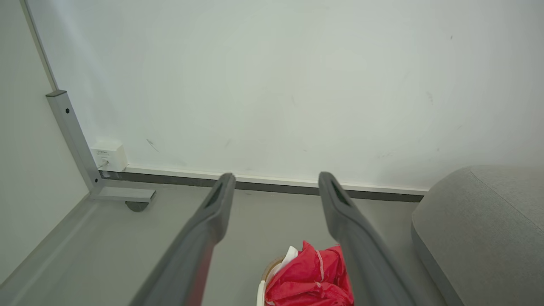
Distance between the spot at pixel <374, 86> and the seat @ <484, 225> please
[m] 0.439 m
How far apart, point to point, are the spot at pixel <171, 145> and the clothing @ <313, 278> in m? 0.611 m
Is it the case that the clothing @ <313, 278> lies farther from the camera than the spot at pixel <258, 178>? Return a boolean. false
